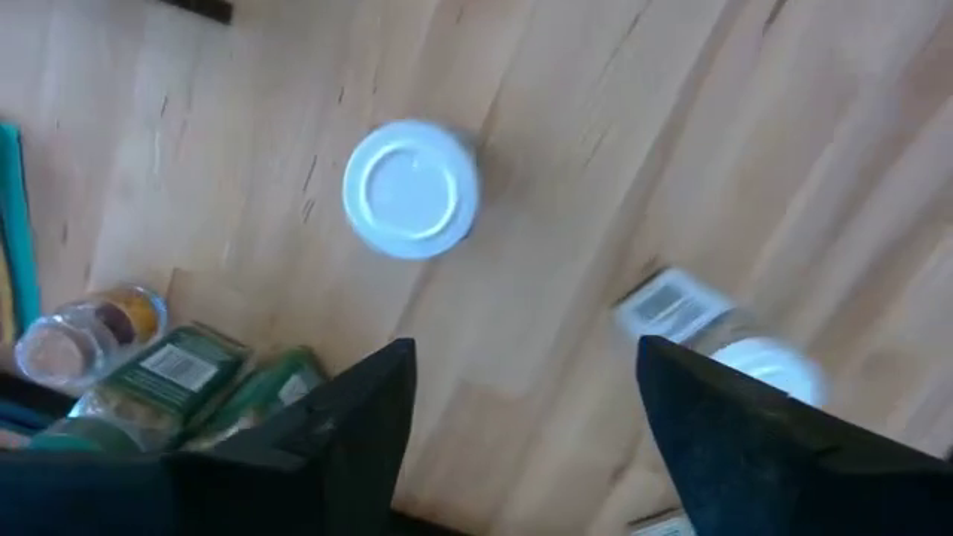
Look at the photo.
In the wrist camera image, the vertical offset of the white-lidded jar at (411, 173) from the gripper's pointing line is 3.2 centimeters up.
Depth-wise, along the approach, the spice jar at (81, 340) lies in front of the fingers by 11.3 centimeters.
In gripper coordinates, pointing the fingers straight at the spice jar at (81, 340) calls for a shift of 20.7 centimeters left and 5.7 centimeters down.
